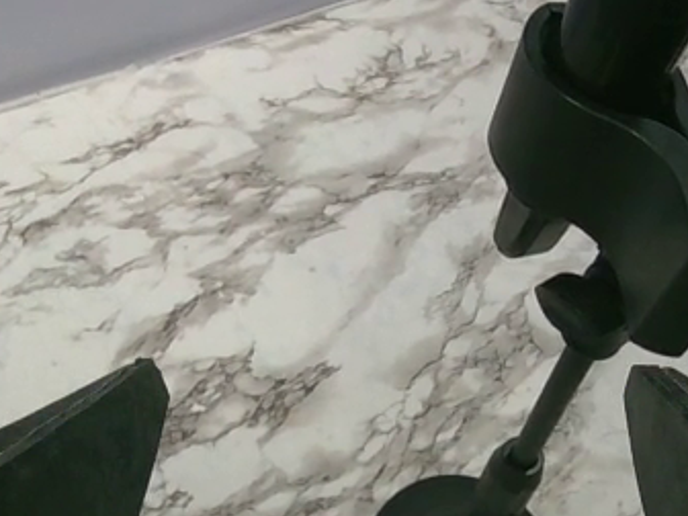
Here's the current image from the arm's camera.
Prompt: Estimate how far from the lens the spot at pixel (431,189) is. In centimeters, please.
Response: 63.4 centimeters.

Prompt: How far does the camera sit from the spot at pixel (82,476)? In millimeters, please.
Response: 122 millimeters.

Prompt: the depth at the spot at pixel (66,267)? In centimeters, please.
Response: 56.0 centimeters.

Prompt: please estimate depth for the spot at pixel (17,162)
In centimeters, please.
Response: 61.7 centimeters.

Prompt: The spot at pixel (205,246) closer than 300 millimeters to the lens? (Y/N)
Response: N.

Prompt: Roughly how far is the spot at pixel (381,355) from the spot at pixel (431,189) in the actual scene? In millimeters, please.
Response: 161 millimeters.

